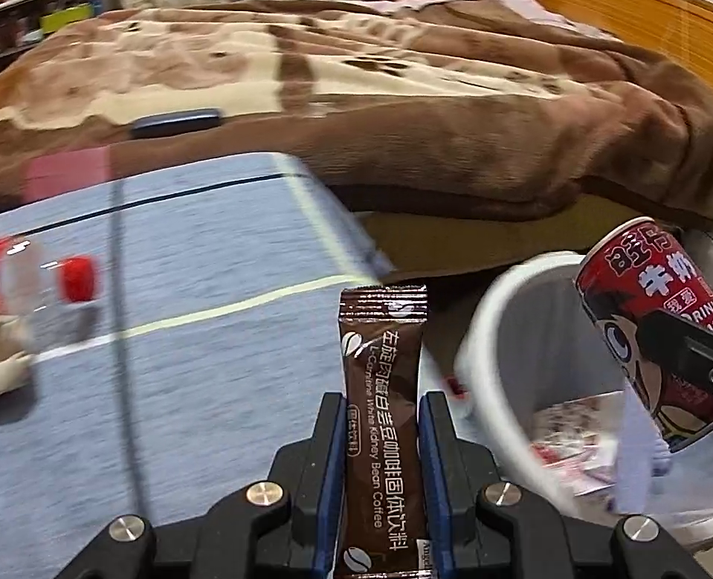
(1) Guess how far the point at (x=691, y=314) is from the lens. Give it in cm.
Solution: 12.9 centimeters
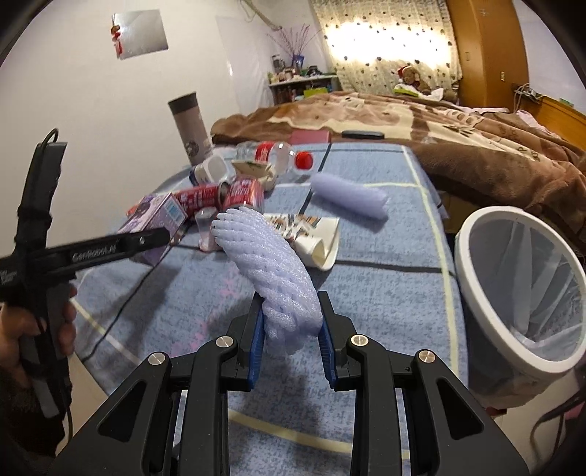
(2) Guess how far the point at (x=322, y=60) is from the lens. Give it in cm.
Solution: 191.6 centimeters
